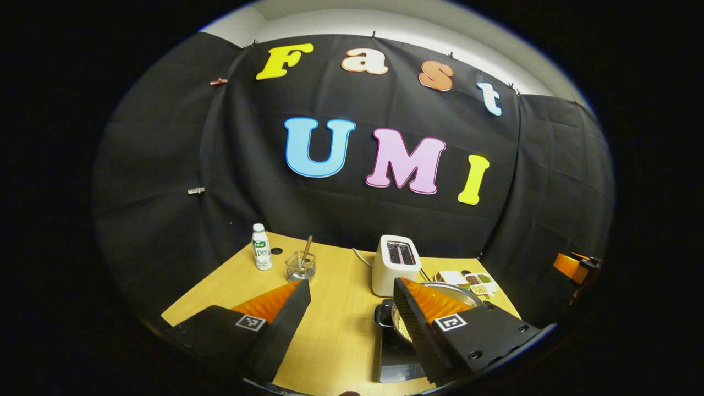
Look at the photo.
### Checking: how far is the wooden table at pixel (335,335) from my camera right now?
34.3cm

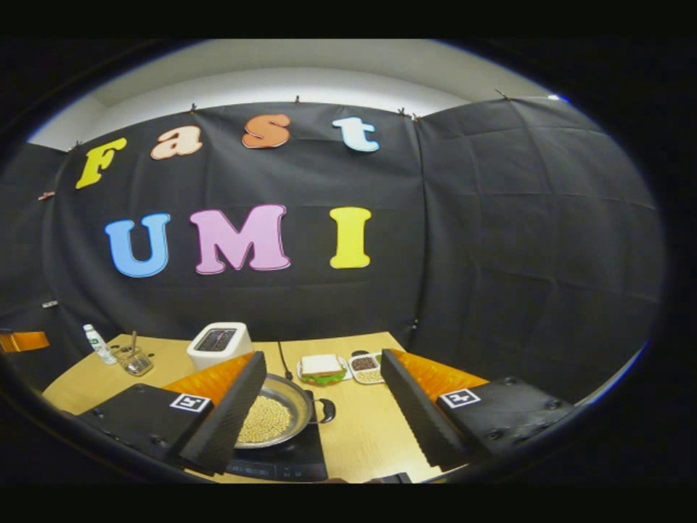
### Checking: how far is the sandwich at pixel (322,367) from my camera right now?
47.1cm

